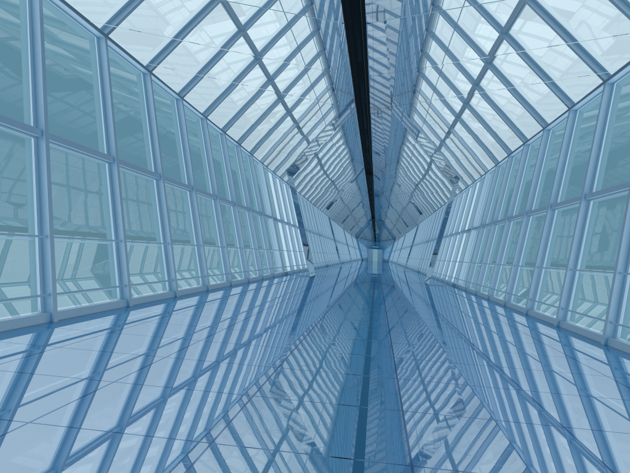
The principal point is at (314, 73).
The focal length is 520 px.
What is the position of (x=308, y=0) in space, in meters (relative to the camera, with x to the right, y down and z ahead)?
(-0.07, -0.83, 5.89)

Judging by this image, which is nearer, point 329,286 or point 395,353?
point 395,353

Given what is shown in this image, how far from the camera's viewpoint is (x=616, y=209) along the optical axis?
88.4ft

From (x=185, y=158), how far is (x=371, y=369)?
8.97 meters

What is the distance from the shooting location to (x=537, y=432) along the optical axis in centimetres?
318

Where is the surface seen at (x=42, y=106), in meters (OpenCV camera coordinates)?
(-3.68, 0.44, 7.02)

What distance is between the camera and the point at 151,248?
28808 millimetres

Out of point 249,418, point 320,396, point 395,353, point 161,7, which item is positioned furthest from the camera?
point 161,7

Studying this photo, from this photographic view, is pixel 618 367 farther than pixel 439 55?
No

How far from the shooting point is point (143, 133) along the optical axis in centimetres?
3467

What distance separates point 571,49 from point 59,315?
804 centimetres

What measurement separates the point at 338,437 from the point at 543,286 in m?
24.2

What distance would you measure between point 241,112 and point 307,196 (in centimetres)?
2263

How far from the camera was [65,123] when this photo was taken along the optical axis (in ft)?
126

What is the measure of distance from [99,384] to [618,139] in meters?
33.0

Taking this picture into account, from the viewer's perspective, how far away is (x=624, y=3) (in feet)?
21.9

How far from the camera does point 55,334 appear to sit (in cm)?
531

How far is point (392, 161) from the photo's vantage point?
15646mm

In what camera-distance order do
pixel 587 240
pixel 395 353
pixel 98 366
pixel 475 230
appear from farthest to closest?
pixel 587 240
pixel 475 230
pixel 395 353
pixel 98 366

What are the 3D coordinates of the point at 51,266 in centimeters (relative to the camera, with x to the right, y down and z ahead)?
(-318, 232, 628)

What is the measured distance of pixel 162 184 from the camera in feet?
34.8

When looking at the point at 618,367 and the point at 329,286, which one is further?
the point at 329,286

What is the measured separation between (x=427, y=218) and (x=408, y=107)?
32.2m
